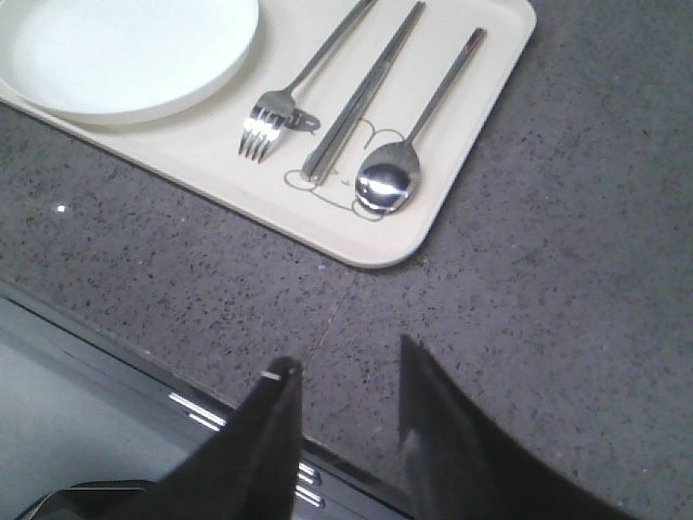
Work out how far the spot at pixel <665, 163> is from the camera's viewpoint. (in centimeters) 34.2 cm.
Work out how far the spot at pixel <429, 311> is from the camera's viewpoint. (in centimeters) 28.9 cm.
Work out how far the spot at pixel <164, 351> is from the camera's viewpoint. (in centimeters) 27.7 cm.
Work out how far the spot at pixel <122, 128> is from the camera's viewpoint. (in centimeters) 34.6 cm.
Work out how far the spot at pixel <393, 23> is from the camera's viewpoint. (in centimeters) 40.4 cm.
